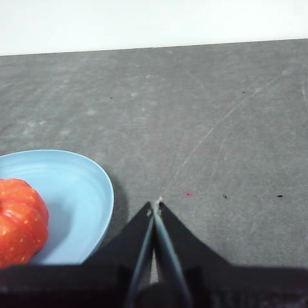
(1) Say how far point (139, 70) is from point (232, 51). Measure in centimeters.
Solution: Just about 22.2 centimeters.
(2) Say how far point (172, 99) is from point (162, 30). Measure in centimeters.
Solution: Just about 32.0 centimeters.
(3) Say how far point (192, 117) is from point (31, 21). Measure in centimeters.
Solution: Just about 54.4 centimeters.
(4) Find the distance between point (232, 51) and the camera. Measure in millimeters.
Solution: It's about 657 millimeters away.
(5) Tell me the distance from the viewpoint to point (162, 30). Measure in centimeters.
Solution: I'd estimate 71.7 centimeters.
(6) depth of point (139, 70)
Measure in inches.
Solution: Roughly 23.8 inches from the viewpoint.
